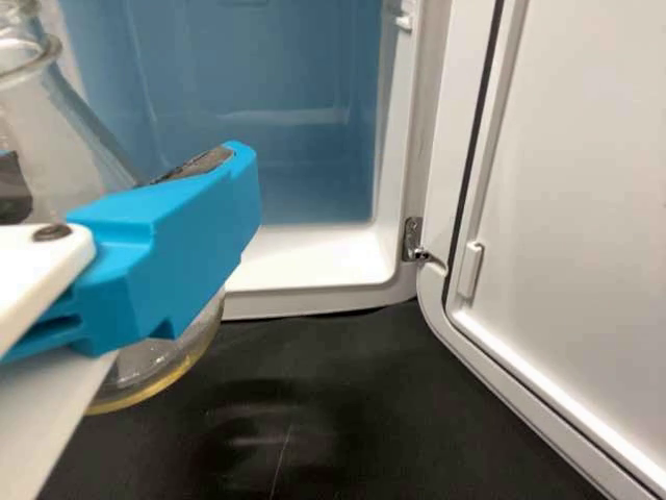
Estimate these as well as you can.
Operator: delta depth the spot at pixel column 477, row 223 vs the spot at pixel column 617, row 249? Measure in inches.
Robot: The depth offset of the spot at pixel column 477, row 223 relative to the spot at pixel column 617, row 249 is 2.5 inches.
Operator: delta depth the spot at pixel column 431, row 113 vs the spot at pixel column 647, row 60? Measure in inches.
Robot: The depth offset of the spot at pixel column 431, row 113 relative to the spot at pixel column 647, row 60 is 3.8 inches.
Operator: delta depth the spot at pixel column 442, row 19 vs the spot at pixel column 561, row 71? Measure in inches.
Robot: The depth offset of the spot at pixel column 442, row 19 relative to the spot at pixel column 561, row 71 is 1.8 inches.
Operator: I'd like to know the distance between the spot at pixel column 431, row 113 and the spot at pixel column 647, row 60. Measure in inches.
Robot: The spot at pixel column 647, row 60 lies at a distance from the spot at pixel column 431, row 113 of about 4.4 inches.
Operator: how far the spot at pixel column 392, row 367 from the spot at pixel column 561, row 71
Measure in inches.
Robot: Straight-line distance, the spot at pixel column 392, row 367 to the spot at pixel column 561, row 71: 7.3 inches.
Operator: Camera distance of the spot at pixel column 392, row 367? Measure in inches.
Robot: The range from the camera to the spot at pixel column 392, row 367 is 11.3 inches.
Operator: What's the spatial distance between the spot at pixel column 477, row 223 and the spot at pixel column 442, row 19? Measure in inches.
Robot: Going straight from the spot at pixel column 477, row 223 to the spot at pixel column 442, row 19 covers 4.1 inches.
